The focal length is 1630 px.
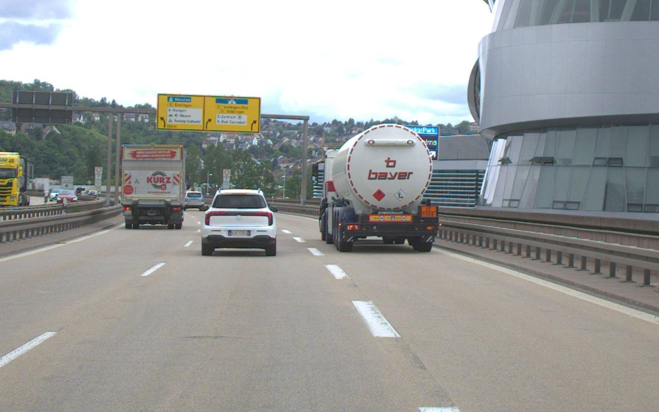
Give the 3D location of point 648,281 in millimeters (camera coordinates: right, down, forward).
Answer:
(5389, 1269, 27650)

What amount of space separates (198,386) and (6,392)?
1.55 metres

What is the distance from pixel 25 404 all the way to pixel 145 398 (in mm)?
928

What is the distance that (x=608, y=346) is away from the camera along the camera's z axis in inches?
663

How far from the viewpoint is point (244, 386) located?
1305 centimetres

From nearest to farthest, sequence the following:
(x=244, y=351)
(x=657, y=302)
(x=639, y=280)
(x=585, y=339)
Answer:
(x=244, y=351) → (x=585, y=339) → (x=657, y=302) → (x=639, y=280)

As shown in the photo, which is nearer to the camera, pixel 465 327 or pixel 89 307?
pixel 465 327

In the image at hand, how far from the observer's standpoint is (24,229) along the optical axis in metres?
45.7

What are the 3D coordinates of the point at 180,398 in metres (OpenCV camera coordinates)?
(-1.12, 1.43, 12.21)

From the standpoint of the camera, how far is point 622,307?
22650 mm

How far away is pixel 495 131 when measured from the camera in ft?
247

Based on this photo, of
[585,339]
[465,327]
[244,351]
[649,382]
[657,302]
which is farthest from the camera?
[657,302]

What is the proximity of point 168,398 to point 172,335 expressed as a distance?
18.0 feet

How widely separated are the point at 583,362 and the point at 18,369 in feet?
17.0

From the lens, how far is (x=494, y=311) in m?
21.6

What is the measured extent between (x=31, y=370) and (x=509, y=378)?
4.09 meters

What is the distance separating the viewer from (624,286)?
26.5 m

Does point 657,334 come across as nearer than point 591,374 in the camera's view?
No

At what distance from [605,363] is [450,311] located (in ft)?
21.2

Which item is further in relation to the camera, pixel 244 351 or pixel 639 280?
pixel 639 280

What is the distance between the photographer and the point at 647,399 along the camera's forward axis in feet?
41.0

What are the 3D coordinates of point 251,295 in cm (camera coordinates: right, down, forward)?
(-116, 132, 2424)

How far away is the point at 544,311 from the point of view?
71.1 ft
